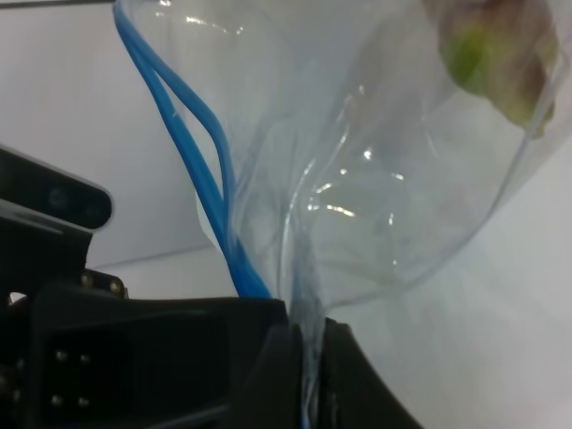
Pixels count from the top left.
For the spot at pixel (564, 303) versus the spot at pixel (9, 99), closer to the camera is the spot at pixel (564, 303).
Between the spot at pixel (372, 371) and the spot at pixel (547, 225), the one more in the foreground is the spot at pixel (372, 371).
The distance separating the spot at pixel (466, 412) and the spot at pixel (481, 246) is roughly 4 inches.
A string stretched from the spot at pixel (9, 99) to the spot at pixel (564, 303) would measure 28 inches.
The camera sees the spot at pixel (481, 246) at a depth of 11 inches.
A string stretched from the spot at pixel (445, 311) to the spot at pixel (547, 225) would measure 4 inches.
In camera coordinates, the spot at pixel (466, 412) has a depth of 13 inches.
